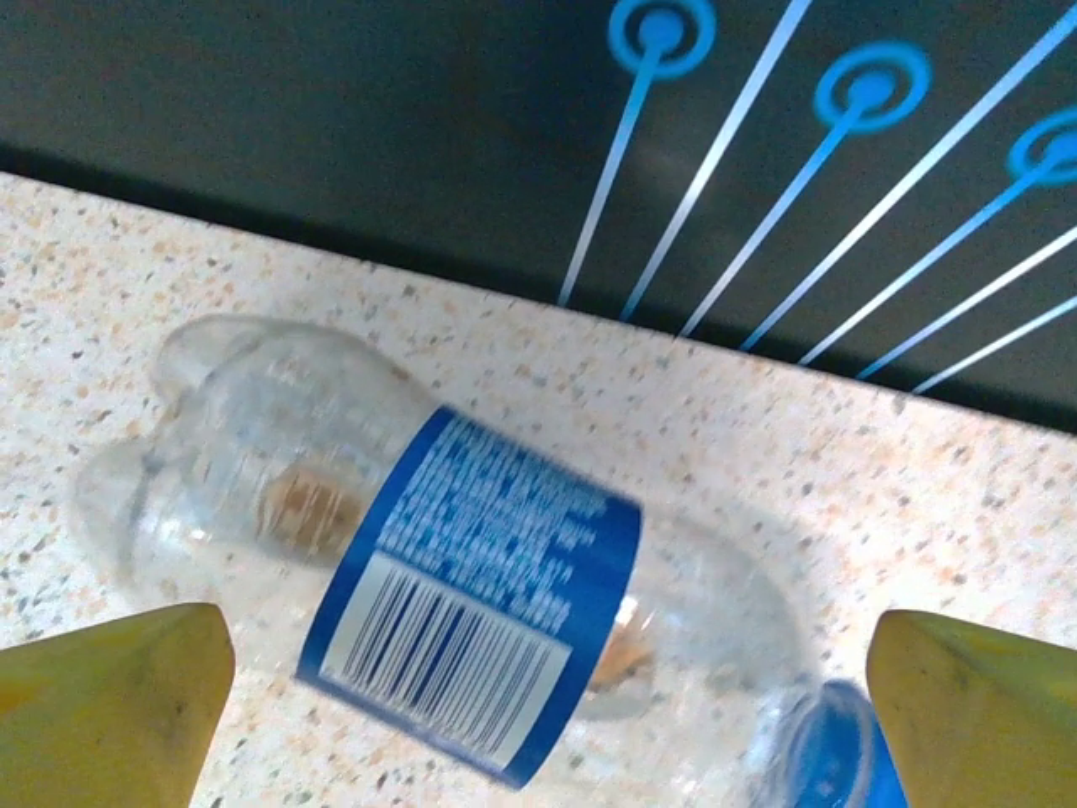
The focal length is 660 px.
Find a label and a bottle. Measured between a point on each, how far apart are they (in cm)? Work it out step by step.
Label: at (465, 615), depth: about 9.6 cm
Bottle: at (349, 596), depth: about 9.7 cm
Difference across the image: about 1.7 cm
Depth difference = 9.7 - 9.6 = 0.1 cm
Total distance = sqrt(difference across the image^2 + depth difference^2) = sqrt(1.7^2 + 0.1^2) = 1.7 cm
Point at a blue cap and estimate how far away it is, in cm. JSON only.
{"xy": [838, 766], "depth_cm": 11.8}
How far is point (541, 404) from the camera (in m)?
0.173
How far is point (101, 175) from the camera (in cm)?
17.1
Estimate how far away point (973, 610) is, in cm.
17.1
